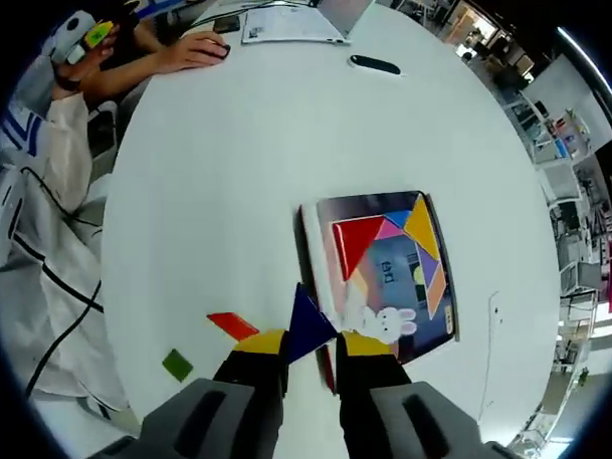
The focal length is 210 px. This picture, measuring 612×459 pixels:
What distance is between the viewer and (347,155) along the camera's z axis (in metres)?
0.263

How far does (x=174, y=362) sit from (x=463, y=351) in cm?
38.9

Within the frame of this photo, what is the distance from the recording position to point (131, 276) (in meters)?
0.187

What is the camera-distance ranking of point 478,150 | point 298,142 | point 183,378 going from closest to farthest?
point 183,378 < point 298,142 < point 478,150

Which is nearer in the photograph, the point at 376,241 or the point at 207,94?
the point at 376,241

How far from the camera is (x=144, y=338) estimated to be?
0.559 ft

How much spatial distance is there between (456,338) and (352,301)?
0.526ft

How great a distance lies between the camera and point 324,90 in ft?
0.968

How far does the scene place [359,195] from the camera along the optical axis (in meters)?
0.230

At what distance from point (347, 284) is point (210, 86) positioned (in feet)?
1.205

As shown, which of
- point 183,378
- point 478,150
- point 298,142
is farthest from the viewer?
point 478,150

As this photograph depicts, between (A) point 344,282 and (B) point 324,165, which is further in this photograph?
(B) point 324,165

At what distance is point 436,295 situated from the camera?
0.206m

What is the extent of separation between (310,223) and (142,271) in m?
0.204

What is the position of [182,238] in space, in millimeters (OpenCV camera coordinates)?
(-138, 9, 209)

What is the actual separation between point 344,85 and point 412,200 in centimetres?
23.5

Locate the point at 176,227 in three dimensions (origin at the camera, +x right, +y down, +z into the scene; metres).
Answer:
(-0.148, -0.003, 0.211)

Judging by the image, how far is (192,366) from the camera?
173 millimetres

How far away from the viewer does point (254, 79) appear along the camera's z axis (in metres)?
0.288

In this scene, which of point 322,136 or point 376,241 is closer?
point 376,241

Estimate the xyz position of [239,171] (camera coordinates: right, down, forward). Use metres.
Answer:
(-0.079, -0.069, 0.238)

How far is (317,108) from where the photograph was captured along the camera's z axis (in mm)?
280

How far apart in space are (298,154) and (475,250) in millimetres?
305
